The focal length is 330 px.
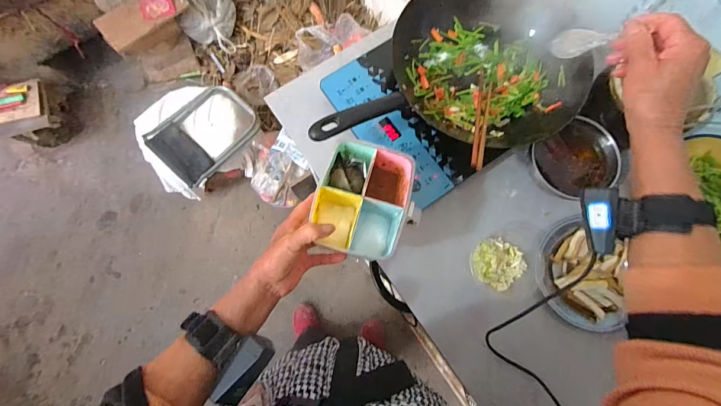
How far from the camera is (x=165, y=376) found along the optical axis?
311mm

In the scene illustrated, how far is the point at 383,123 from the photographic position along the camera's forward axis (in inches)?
22.55

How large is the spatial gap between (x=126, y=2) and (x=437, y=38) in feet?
4.010

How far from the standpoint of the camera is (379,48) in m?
0.596

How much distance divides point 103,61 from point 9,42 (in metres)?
0.269

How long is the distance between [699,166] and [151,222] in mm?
1578

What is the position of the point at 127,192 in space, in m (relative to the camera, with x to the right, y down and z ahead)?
(-0.932, -0.041, 1.318)

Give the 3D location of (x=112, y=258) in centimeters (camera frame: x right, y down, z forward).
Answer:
(-92.8, 20.7, 123.4)

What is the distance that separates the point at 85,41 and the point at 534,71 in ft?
5.081

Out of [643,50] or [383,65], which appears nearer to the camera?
[643,50]

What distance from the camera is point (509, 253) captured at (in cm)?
55.0

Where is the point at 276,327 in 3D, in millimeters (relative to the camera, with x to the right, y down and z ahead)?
(-300, 447, 1182)

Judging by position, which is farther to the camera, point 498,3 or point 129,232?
point 129,232

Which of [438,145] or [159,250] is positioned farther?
[159,250]

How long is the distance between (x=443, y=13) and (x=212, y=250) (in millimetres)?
1123

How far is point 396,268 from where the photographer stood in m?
0.559

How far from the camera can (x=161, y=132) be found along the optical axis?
1100 millimetres

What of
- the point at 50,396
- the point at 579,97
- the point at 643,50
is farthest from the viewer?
the point at 50,396

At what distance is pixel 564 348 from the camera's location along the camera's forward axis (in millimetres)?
534

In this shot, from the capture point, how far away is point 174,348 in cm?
33.4

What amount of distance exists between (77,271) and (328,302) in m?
0.922

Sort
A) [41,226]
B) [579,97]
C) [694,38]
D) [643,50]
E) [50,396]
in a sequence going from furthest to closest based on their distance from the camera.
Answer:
[41,226], [50,396], [579,97], [643,50], [694,38]

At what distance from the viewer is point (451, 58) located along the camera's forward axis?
23.12 inches
